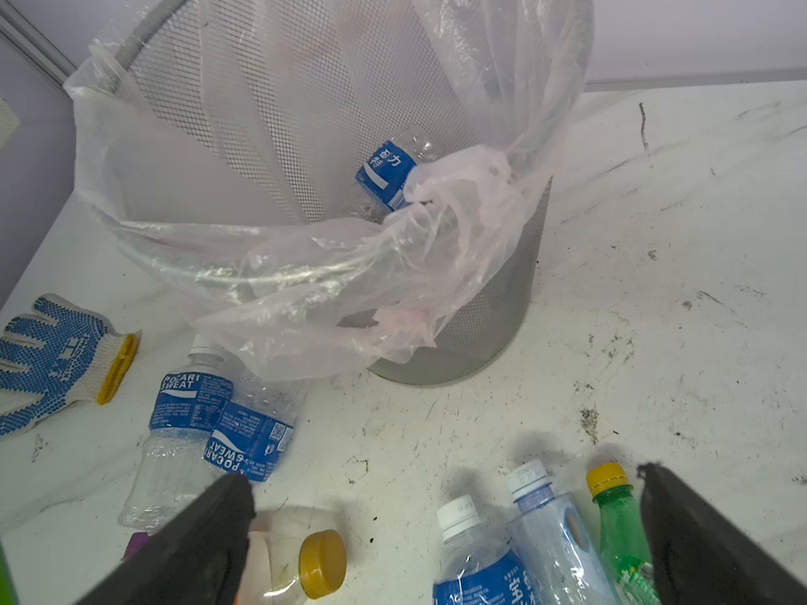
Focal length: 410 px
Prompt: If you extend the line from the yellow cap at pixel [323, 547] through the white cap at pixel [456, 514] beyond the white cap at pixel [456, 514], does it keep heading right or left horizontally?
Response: right

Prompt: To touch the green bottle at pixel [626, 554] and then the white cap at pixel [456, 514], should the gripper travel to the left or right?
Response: left

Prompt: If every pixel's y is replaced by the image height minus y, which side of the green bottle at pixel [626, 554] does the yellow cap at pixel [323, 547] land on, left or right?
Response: left

